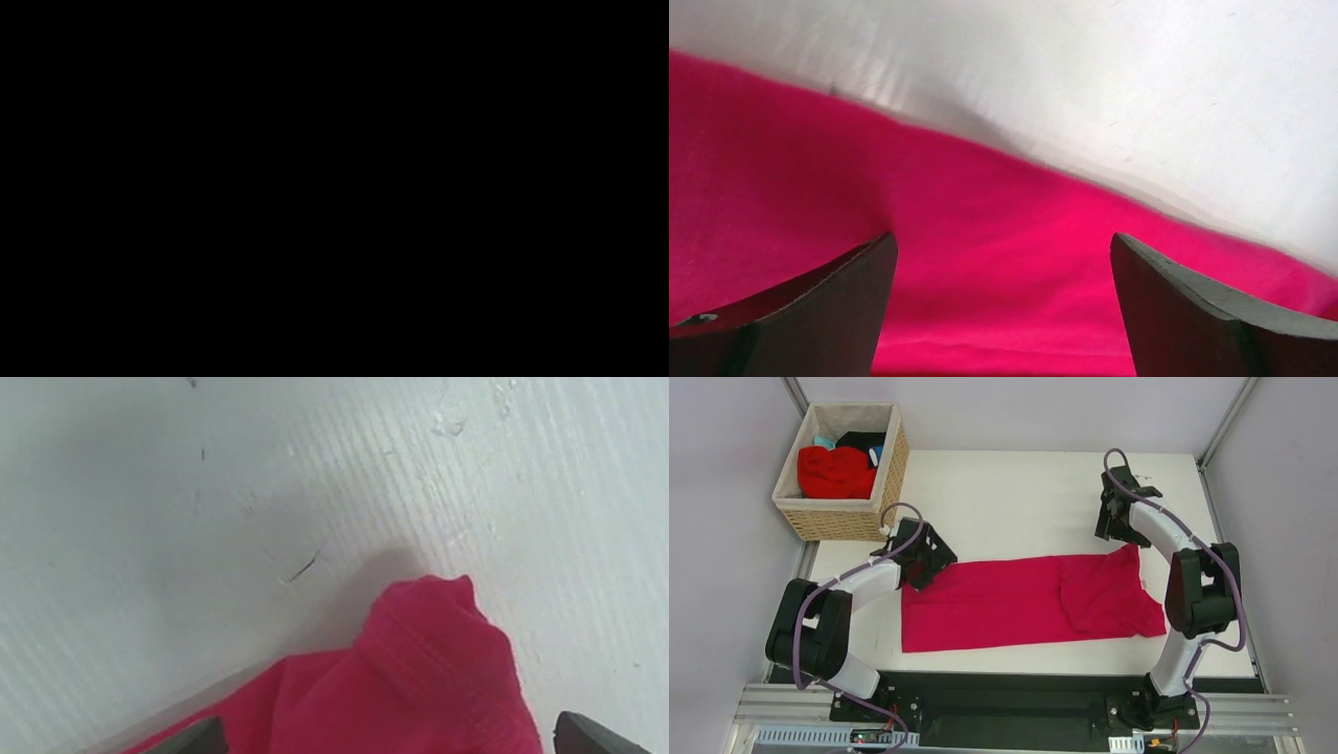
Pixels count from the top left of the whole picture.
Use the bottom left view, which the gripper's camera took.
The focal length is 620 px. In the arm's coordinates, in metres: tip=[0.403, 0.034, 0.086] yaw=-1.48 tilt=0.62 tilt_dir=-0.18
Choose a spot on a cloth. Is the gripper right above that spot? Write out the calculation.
Cloth: pixel (430, 640)
Spot straight below the gripper: (361, 668)
Error right in the image ~ 0.018 m
Error up in the image ~ 0.012 m
Image right, in the arm's axes = (cos(yaw), sin(yaw)) = (cos(-1.48), sin(-1.48)) = (0.091, -0.996)
Image up, in the arm's axes = (-sin(yaw), cos(yaw)) = (0.996, 0.091)
Move = error right * image right + error up * image up = 0.018 * (0.091, -0.996) + 0.012 * (0.996, 0.091) = (0.014, -0.017) m
Goal = tip + move = (0.403, 0.034) + (0.014, -0.017) = (0.417, 0.017) m
Distance to move = sqrt(0.014**2 + (-0.017)**2) = 0.022 m
Lined up (within 0.02 m)? 0.022 >= 0.02, so no
